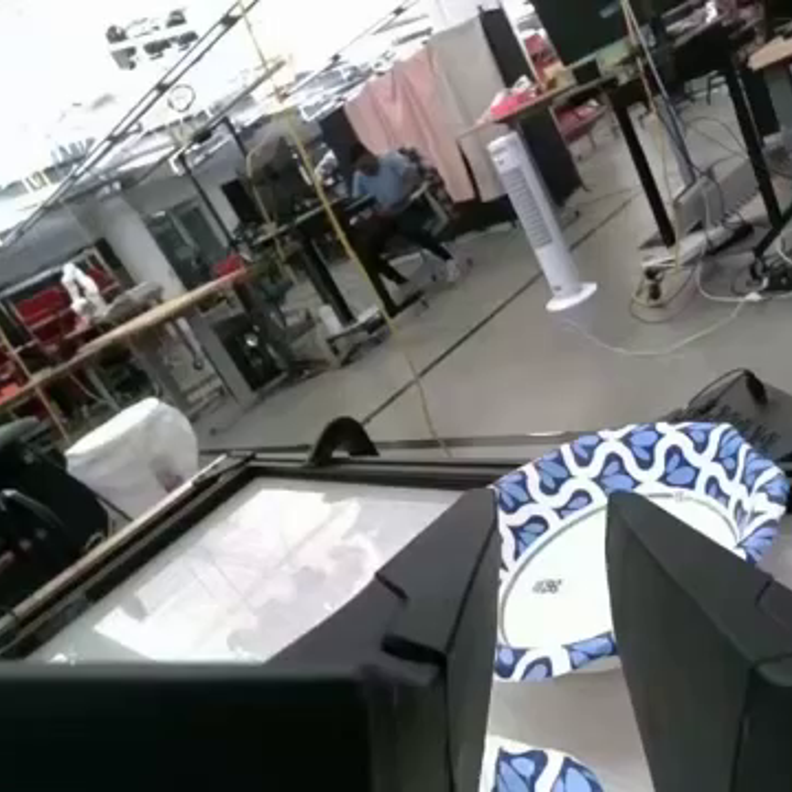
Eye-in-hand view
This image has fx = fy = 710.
Q: Check whether the blue-patterned bowl @ x=689, y=465 lies right of the TCP. Yes or no?
A: Yes
Q: What's the approach-axis offset to the blue-patterned bowl @ x=689, y=465 from the fingertips (centimetres)? Round it.
A: ~17 centimeters
